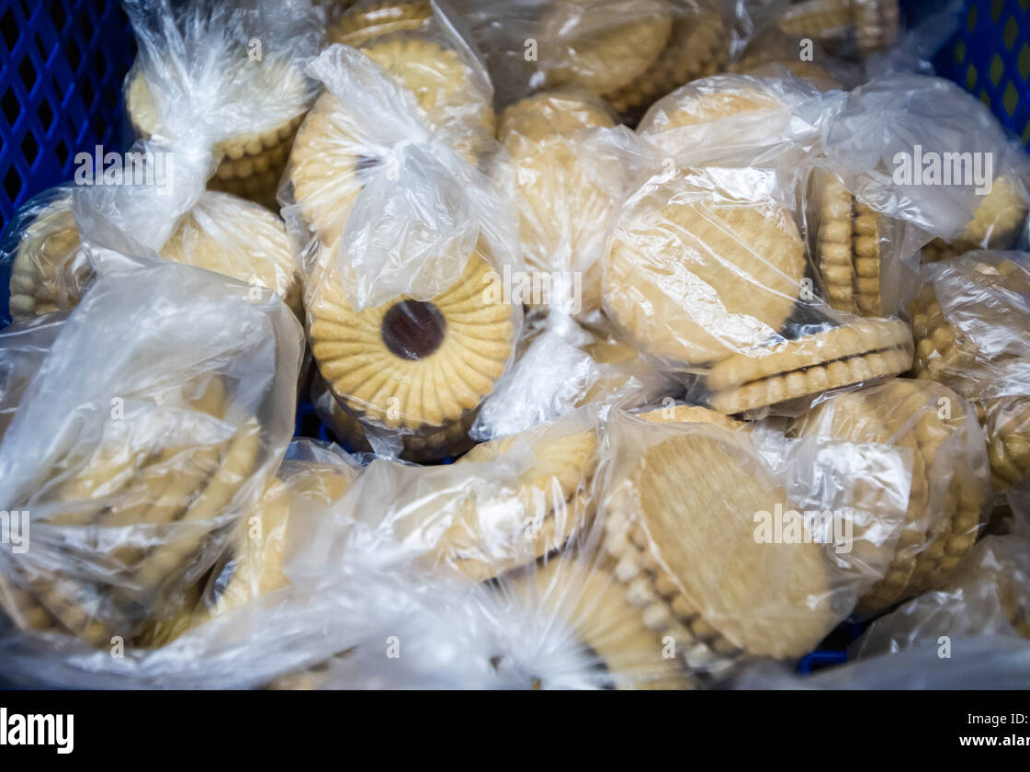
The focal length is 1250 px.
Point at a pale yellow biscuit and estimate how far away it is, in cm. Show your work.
Pixel: (712, 554)
Endpoints: (636, 459), (798, 655)
Size in the image = sqrt((798 - 636)^2 + (655 - 459)^2) = 254 px
Physical size: about 6.6 cm
Depth = focal length * physical size / size in the image = 1250 * 6.6 / 254 = 32.5 cm
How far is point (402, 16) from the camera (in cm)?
44.8
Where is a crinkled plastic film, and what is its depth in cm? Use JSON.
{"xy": [222, 60], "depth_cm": 42.0}
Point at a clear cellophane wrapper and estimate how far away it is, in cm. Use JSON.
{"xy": [405, 236], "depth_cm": 37.4}
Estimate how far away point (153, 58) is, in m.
0.417
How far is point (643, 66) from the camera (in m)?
0.452
